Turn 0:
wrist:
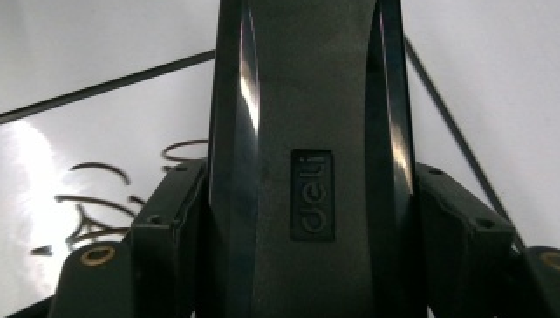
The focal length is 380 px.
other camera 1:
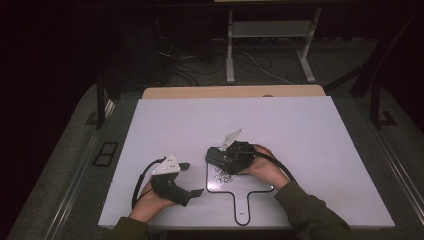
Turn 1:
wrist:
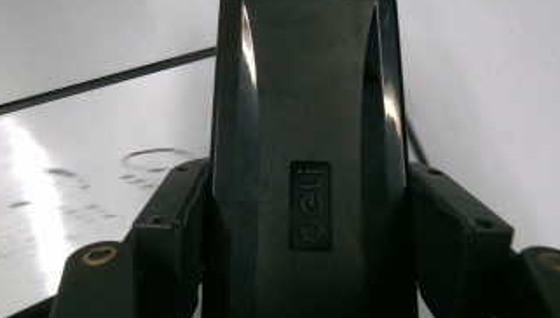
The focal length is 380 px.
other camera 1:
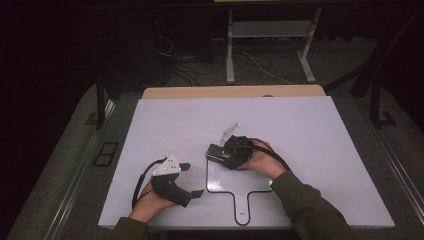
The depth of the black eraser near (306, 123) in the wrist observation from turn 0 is 8.1 cm.
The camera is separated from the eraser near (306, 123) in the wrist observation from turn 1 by 8.3 cm.
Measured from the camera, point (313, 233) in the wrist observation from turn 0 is 7.6 cm away.
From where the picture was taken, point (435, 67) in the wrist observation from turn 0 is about 14.2 cm away.
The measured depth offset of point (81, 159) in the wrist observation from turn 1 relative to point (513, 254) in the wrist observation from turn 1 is 4.8 cm.
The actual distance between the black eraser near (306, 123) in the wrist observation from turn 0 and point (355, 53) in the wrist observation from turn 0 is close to 2.0 cm.
